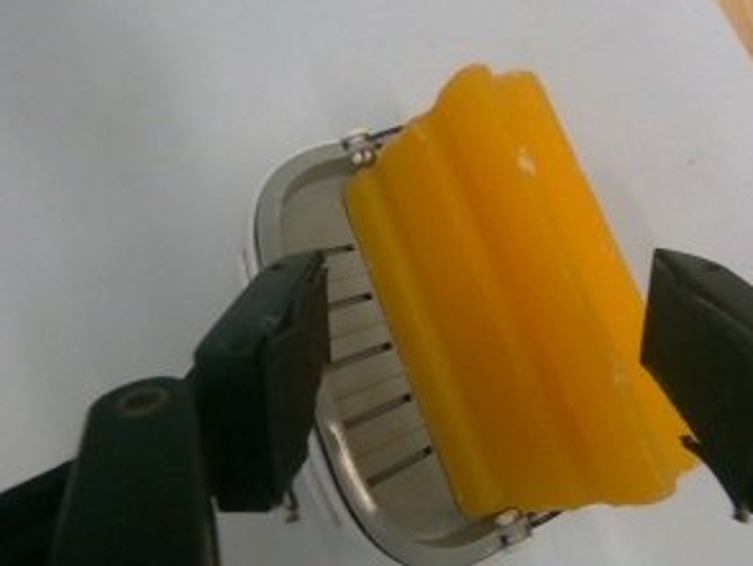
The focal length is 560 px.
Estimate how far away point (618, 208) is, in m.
0.23
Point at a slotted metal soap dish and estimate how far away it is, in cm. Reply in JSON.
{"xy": [382, 462], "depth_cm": 16.1}
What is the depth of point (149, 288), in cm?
19.9
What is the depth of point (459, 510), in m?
0.16
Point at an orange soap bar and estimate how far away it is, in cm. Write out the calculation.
Pixel: (510, 295)
Opposite edges: (435, 102), (587, 502)
Apparent size = sqrt((587 - 435)^2 + (502 - 102)^2) = 428 px
Real size: about 10.8 cm
Depth = focal length * real size / apparent size = 560 * 10.8 / 428 = 14.1 cm
